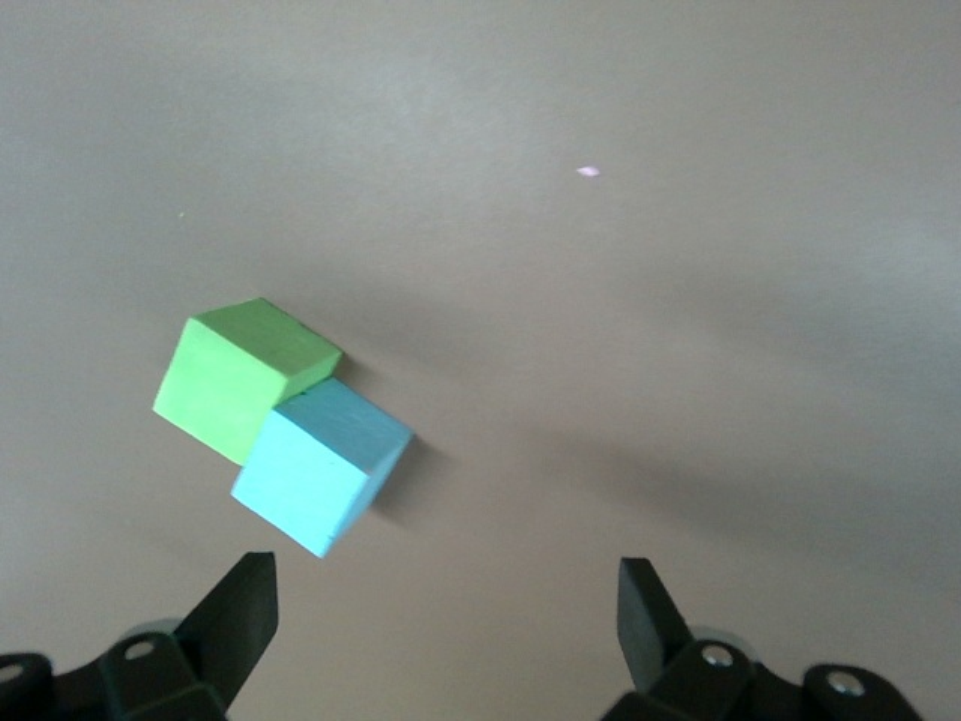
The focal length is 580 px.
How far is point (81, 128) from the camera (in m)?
0.339
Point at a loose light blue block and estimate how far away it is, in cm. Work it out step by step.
Position in the image: (323, 467)
Endpoints: (275, 524), (361, 398)
Apparent size = √((361 - 275)² + (524 - 398)²) = 153 px
Physical size ≈ 8.1 cm
Depth = focal length × physical size / apparent size = 580 × 8.1 / 153 = 30.7 cm
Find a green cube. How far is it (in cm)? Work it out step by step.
Position in the image: (233, 377)
Endpoints: (198, 439), (283, 311)
Apparent size = √((283 - 198)² + (439 - 311)²) = 154 px
Physical size ≈ 8.3 cm
Depth = focal length × physical size / apparent size = 580 × 8.3 / 154 = 31.3 cm
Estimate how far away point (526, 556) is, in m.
0.343
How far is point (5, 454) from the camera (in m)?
0.416
